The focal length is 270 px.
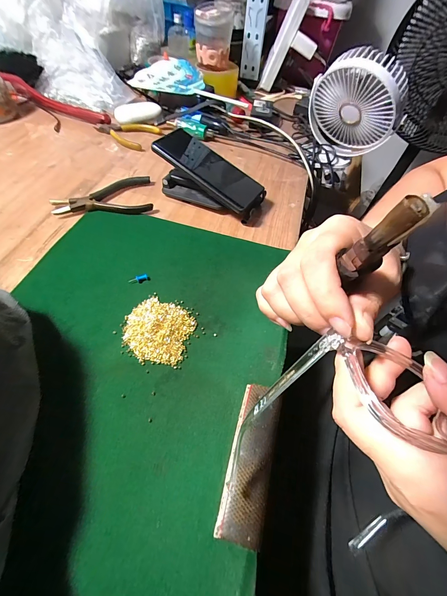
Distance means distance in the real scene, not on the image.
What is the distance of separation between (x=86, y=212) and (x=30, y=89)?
0.37 m

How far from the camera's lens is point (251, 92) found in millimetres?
689

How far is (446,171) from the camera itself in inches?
10.74

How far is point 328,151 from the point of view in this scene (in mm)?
511

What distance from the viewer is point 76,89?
54.6cm

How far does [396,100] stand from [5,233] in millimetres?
594

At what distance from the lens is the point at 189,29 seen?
25.16 inches

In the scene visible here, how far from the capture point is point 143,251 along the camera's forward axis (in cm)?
36.0

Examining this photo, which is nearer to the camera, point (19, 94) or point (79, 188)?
point (79, 188)

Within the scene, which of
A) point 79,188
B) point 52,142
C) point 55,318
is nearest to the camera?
point 55,318

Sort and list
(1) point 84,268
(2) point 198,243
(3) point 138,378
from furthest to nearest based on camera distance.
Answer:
(2) point 198,243
(1) point 84,268
(3) point 138,378

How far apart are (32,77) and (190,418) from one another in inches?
31.18

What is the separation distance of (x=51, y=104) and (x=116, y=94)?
0.425 ft

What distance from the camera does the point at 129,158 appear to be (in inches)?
18.97

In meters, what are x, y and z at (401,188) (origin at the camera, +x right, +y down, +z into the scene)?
(0.190, -0.117, 0.286)

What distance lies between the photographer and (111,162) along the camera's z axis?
0.47m

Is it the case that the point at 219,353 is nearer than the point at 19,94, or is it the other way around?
the point at 219,353

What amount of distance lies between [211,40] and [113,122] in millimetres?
275

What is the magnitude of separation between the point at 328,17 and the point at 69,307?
0.87 meters

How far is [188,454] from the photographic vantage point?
0.23m

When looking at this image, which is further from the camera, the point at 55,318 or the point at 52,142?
the point at 52,142

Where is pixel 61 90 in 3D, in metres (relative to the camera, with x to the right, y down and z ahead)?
(-0.333, -0.428, 0.553)

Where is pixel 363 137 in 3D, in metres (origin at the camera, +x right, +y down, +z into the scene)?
(0.252, -0.290, 0.483)
